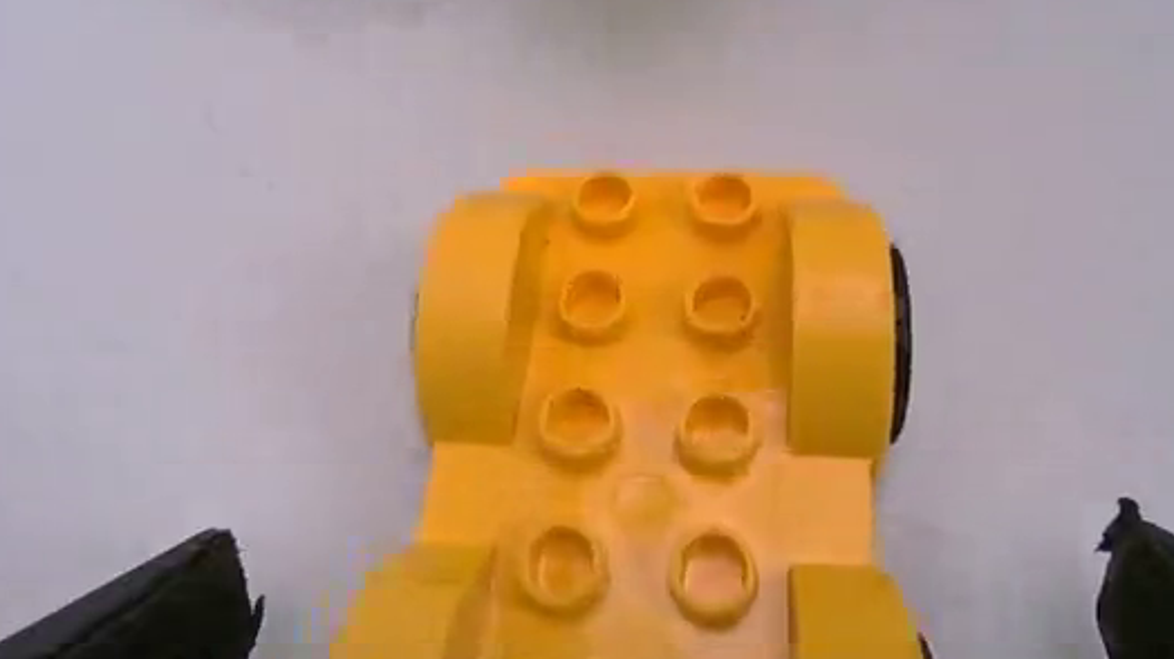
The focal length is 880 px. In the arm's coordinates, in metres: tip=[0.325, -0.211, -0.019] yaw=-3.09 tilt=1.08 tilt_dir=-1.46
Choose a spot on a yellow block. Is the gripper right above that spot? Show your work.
Yellow block: at (639, 595)
Where the gripper would land: (675, 574)
Error right in the image ≈ -0.004 m
Error up in the image ≈ -0.003 m
Image right, in the arm's axes = (cos(yaw), sin(yaw)) = (cos(-3.09), sin(-3.09)) = (-0.999, -0.052)
Image up, in the arm's axes = (-sin(yaw), cos(yaw)) = (0.052, -0.999)
Move = error right × image right + error up × image up = -0.004 × (-0.999, -0.052) + (-0.003) × (0.052, -0.999) = (0.004, 0.003) m
Target = tip + move = (0.325, -0.211) + (0.004, 0.003) = (0.329, -0.208) m
Length of the move = √(0.004² + 0.003²) = 0.005 m
Lined up (within 0.02 m)? 0.005 < 0.02, so yes
